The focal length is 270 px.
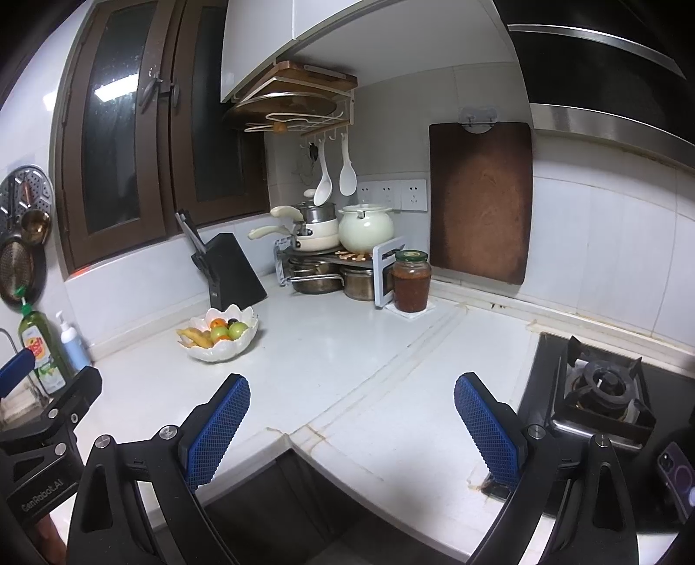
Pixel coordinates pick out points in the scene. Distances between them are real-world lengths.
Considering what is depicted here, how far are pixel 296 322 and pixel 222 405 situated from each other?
59.4cm

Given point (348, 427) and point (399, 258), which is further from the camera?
point (399, 258)

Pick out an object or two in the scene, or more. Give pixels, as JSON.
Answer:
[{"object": "gas hob", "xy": [604, 400]}]

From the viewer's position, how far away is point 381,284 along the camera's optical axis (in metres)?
0.66

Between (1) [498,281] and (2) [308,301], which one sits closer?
(1) [498,281]

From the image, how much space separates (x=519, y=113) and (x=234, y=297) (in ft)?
2.95

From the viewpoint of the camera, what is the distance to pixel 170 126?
1.841 ft

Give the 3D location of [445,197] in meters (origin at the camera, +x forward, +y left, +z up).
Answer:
(0.616, -0.239, 0.257)

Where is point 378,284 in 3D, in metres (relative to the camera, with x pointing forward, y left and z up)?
(0.661, -0.068, 0.037)

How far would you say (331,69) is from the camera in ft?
1.67

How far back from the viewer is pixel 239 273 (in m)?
0.72

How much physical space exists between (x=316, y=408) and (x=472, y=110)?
2.414 feet

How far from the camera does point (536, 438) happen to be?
62 mm

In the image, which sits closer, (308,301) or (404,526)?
(404,526)

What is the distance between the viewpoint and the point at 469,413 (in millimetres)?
92

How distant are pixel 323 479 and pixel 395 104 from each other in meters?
0.90

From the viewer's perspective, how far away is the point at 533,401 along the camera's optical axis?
0.34 m

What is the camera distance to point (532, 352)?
0.46m
